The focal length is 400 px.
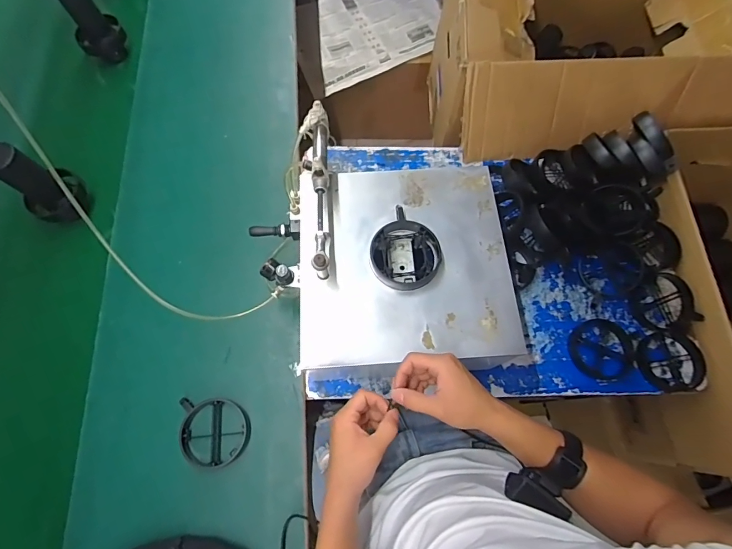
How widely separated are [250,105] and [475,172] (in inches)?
20.32

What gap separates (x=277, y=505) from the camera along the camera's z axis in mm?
592

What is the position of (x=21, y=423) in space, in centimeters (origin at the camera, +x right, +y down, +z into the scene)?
(-60.2, 26.0, 69.5)

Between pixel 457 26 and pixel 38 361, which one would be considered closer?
pixel 38 361

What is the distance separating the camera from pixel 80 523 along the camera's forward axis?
1.892 feet

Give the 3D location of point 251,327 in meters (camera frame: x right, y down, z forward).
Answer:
(-0.194, 0.089, 0.675)

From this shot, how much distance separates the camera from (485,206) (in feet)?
1.994

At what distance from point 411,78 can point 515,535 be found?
4.687ft

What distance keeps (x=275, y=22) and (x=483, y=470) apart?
0.998 metres

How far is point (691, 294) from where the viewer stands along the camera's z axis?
2.309 feet

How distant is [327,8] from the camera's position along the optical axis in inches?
56.66

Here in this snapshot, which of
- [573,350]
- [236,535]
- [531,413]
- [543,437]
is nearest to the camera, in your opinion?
[543,437]

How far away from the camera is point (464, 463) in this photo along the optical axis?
55.1 centimetres

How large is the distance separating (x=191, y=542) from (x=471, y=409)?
17.61 inches

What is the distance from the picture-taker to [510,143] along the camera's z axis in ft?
2.649

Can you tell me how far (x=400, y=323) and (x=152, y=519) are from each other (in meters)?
0.462

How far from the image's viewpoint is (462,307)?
1.813 ft

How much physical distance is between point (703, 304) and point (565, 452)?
0.485 m

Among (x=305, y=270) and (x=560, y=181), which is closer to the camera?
(x=305, y=270)

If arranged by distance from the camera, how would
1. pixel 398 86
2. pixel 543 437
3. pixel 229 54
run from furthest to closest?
pixel 398 86
pixel 229 54
pixel 543 437

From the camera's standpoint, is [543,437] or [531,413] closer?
[543,437]

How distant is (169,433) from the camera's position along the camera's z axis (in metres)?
0.612

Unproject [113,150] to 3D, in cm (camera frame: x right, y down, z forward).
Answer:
(-53.4, -26.1, 84.0)
